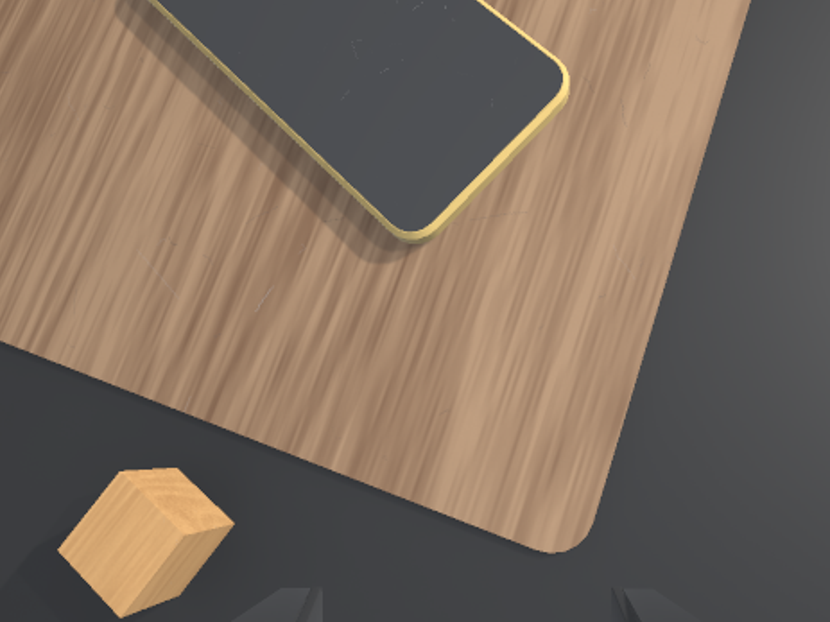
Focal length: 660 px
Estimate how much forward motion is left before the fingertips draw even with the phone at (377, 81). The phone at (377, 81) is 12.4cm ahead.
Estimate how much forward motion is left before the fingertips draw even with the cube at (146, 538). The cube at (146, 538) is 7.4cm ahead.
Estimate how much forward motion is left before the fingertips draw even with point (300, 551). Point (300, 551) is 9.2cm ahead.
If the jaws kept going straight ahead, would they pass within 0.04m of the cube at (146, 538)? No.
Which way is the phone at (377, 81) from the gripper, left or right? Left, no doubt.
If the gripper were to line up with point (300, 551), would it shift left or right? I'm going with left.
